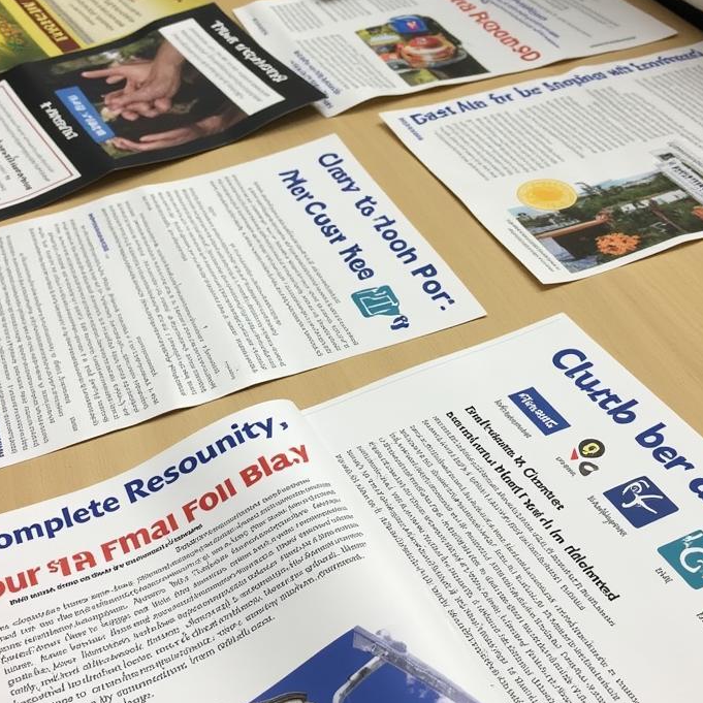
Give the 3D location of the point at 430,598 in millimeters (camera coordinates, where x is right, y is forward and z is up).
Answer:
(38, 480, -118)

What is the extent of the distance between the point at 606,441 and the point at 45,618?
12.1 inches

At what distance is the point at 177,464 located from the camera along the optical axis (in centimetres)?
55

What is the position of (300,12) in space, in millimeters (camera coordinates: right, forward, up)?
(-52, 988, 346)

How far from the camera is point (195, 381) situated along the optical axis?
1.98 ft

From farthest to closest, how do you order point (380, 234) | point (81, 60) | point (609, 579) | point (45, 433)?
1. point (81, 60)
2. point (380, 234)
3. point (45, 433)
4. point (609, 579)

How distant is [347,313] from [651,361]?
7.6 inches

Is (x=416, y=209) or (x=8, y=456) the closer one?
(x=8, y=456)

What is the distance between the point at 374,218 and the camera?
0.72m

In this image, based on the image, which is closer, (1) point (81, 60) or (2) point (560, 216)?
(2) point (560, 216)

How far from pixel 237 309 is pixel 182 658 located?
250mm

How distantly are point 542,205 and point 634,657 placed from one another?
364 mm

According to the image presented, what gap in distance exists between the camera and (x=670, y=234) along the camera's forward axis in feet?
2.27

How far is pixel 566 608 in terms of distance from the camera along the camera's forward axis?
1.56ft

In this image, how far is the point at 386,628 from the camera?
462 mm

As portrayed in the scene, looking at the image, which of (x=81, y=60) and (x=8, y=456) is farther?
(x=81, y=60)

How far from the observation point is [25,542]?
52cm

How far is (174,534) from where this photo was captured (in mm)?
523

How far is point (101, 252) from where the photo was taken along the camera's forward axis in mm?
701

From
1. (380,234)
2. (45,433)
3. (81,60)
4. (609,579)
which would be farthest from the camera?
(81,60)

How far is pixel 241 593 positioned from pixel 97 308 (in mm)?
247

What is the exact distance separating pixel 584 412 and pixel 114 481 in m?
0.27

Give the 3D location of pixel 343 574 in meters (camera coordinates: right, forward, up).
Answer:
(0.00, 0.48, -0.11)
